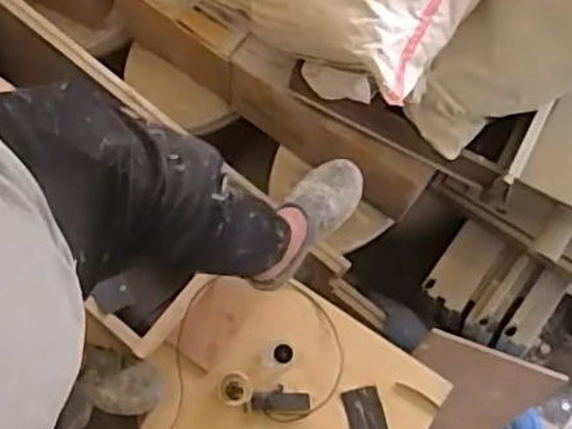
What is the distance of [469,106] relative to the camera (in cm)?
137.1

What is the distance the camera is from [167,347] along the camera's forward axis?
1.297 metres

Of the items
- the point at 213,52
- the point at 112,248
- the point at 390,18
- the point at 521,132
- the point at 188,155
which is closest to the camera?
the point at 112,248

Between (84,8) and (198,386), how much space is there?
106.1cm

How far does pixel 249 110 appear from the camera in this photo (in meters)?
1.694

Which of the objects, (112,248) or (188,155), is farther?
(188,155)

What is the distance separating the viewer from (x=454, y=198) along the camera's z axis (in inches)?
67.27

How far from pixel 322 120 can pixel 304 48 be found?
0.233 m

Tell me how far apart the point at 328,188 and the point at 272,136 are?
1.705 ft

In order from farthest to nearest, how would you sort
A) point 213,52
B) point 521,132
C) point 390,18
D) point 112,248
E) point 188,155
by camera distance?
point 213,52 > point 521,132 > point 390,18 > point 188,155 > point 112,248

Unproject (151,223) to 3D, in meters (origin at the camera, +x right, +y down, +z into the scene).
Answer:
(-0.131, 0.009, 0.704)

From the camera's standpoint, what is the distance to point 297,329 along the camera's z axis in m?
1.317

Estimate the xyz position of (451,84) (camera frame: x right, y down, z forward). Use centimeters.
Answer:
(29.3, -23.3, 135.9)

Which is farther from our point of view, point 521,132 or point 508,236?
point 508,236

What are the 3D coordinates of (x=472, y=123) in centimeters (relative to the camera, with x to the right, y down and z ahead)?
(33.7, -16.7, 139.1)

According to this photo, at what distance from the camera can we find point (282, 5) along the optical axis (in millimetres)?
1323

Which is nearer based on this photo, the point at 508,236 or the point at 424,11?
the point at 424,11

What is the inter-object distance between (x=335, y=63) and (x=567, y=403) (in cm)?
136.0

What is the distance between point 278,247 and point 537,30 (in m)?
0.600

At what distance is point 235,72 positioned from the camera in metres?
1.619

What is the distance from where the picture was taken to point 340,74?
1.331m

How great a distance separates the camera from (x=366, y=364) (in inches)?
51.96

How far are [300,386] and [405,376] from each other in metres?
0.188
